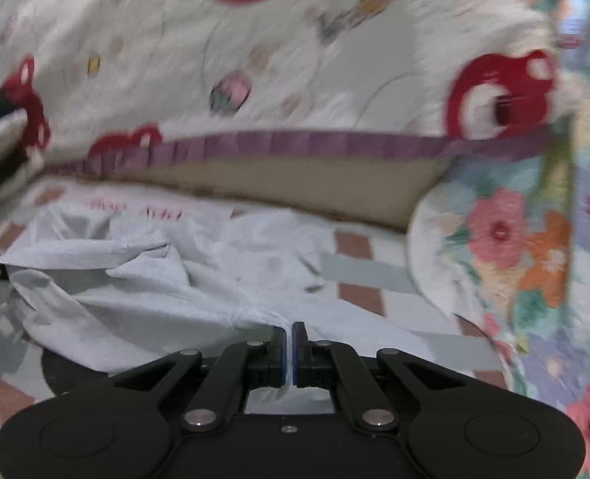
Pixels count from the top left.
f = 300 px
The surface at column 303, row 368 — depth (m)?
0.088
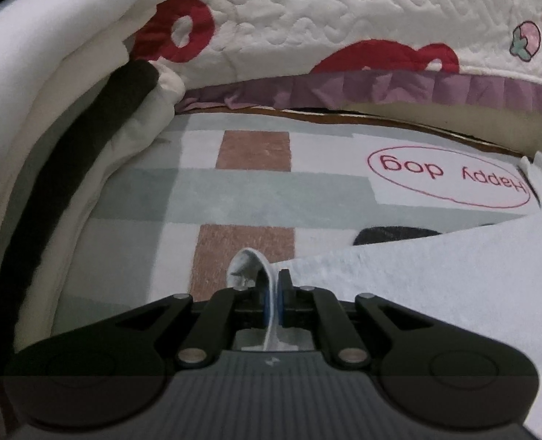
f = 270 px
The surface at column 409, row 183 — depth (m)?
0.231
